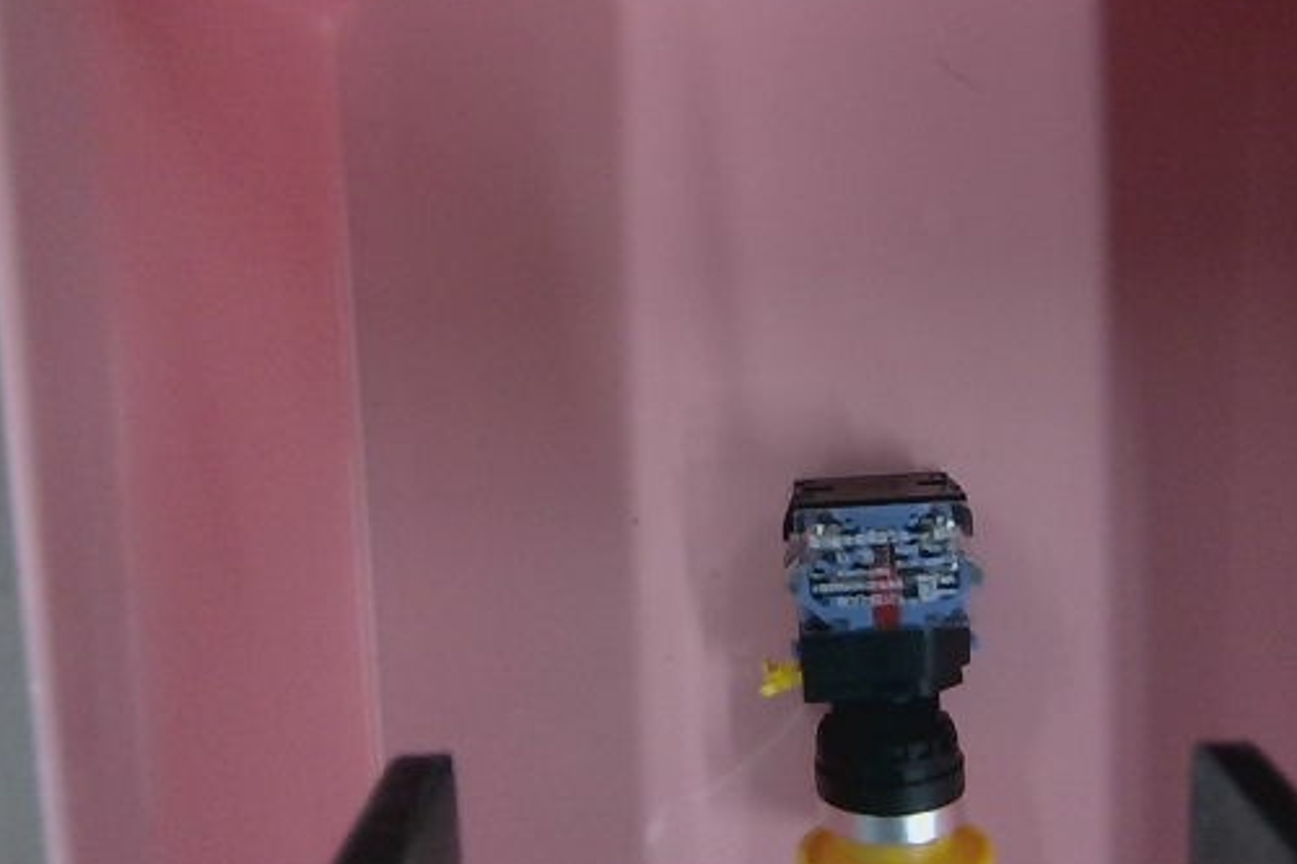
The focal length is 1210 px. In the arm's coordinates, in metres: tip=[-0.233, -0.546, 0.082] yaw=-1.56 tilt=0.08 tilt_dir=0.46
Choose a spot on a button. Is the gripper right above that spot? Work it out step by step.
Button: at (888, 691)
Spot straight below the gripper: (806, 657)
Offset right in the picture ≈ 0.014 m
Offset up in the picture ≈ -0.006 m
Picture right, in the arm's axes = (cos(yaw), sin(yaw)) = (cos(-1.56), sin(-1.56)) = (0.011, -1.000)
Picture up, in the arm's axes = (-sin(yaw), cos(yaw)) = (1.000, 0.011)
Move = offset right × picture right + offset up × picture up = 0.014 × (0.011, -1.000) + (-0.006) × (1.000, 0.011) = (-0.006, -0.014) m
Goal = tip + move = (-0.233, -0.546) + (-0.006, -0.014) = (-0.239, -0.560) m
Length of the move = √((-0.006)² + (-0.014)²) = 0.015 m
Lined up (within 0.02 m)? 0.015 < 0.02, so yes
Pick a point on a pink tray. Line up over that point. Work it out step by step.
Pink tray: at (22, 364)
Spot straight below the gripper: (806, 657)
Offset right in the picture ≈ -0.103 m
Offset up in the picture ≈ 0.057 m
Picture right, in the arm's axes = (cos(yaw), sin(yaw)) = (cos(-1.56), sin(-1.56)) = (0.011, -1.000)
Picture up, in the arm's axes = (-sin(yaw), cos(yaw)) = (1.000, 0.011)
Move = offset right × picture right + offset up × picture up = -0.103 × (0.011, -1.000) + 0.057 × (1.000, 0.011) = (0.056, 0.104) m
Goal = tip + move = (-0.233, -0.546) + (0.056, 0.104) = (-0.177, -0.442) m
Length of the move = √(0.056² + 0.104²) = 0.118 m
Lined up to begin with (within 0.02 m)? 0.118 ≥ 0.02, so no
